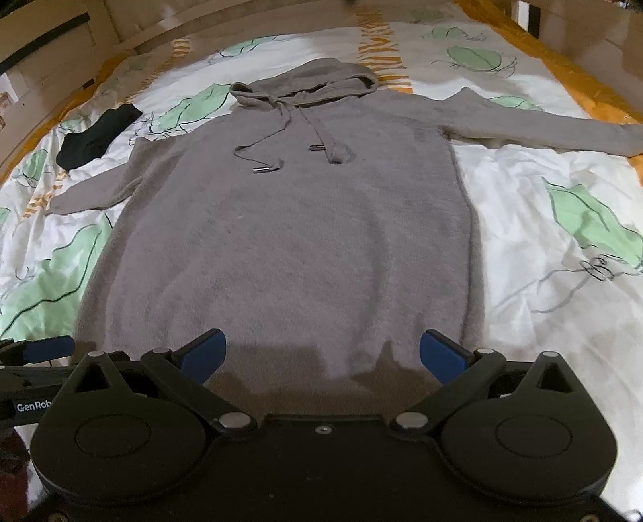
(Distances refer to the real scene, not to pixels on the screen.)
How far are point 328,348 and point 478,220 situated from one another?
0.17m

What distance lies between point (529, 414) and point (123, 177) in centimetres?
56.5

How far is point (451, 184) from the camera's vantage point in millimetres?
265

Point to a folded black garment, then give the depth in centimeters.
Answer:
(97, 136), 56.0 centimeters

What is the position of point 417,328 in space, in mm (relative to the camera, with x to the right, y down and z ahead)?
(61, 43, 191)

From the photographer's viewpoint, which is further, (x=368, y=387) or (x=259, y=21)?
(x=259, y=21)

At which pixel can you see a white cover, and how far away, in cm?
(542, 225), 21.7 cm

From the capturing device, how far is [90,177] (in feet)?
1.59

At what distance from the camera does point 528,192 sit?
23.9cm

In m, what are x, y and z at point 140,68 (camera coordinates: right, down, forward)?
(-0.828, -0.875, 0.930)

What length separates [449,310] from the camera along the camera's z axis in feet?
0.63

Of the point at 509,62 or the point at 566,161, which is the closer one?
the point at 566,161

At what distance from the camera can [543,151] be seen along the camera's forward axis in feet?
0.91

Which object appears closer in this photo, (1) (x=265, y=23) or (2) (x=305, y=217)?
(2) (x=305, y=217)

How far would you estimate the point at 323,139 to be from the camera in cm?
35.5

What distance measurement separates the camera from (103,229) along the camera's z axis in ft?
1.16

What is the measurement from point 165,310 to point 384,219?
215 mm

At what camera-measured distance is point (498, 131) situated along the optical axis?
29.5 cm

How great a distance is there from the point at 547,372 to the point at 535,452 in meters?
0.04

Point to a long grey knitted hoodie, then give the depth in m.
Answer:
(297, 241), 0.264 m
